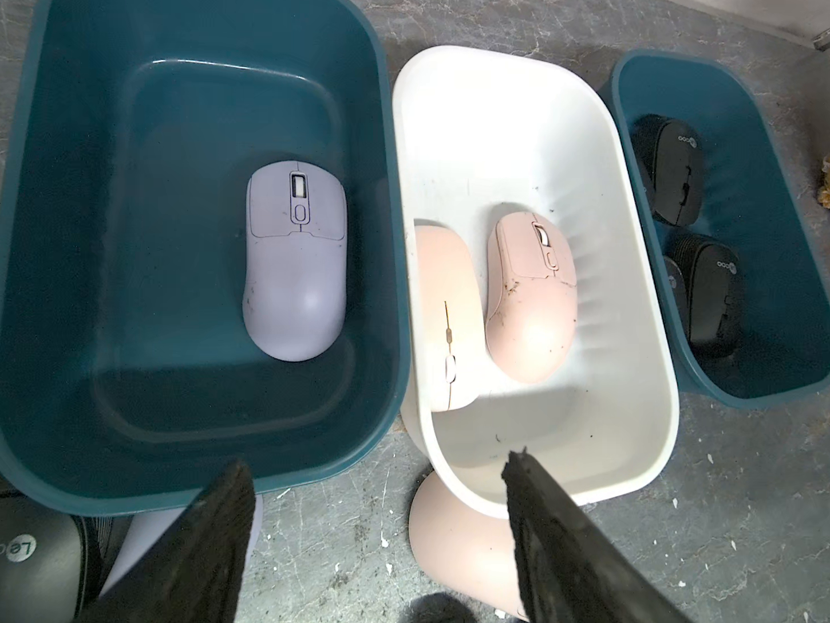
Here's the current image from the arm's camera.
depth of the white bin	11.7 inches
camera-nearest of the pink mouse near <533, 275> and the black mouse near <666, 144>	The pink mouse
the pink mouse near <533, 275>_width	2.2 inches
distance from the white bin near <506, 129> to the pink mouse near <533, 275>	4.5 inches
